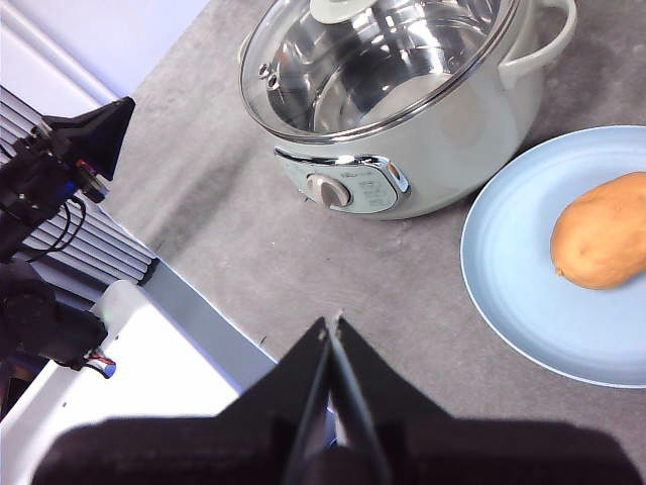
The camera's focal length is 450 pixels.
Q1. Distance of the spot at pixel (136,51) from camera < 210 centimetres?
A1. Yes

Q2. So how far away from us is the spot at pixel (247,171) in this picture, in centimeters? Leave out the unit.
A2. 56.6

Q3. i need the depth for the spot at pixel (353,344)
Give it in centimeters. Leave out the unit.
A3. 11.1

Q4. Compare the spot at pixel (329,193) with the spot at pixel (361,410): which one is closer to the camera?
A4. spot at pixel (361,410)

